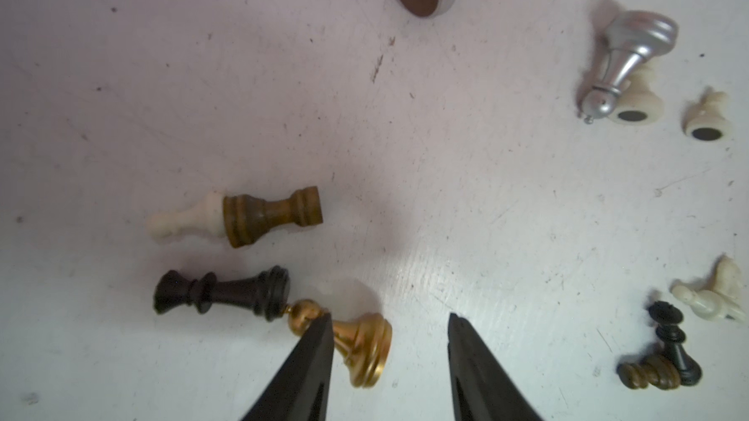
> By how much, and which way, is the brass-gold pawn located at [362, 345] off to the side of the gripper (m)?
0.010 m to the left
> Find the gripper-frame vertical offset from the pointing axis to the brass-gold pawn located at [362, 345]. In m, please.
0.017 m down
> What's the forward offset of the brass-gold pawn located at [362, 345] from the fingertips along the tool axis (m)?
0.007 m
